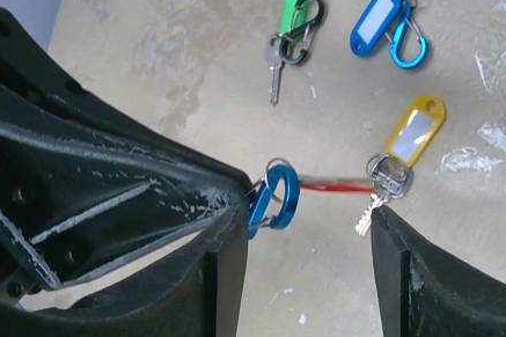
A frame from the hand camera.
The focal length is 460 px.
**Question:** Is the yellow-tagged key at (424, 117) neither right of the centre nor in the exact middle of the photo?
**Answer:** no

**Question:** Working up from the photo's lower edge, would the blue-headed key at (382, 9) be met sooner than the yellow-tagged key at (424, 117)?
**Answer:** no

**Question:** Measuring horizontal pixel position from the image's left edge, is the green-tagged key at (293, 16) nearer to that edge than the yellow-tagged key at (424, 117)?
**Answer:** yes

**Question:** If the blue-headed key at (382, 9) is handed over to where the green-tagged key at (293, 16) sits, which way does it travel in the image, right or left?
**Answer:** left

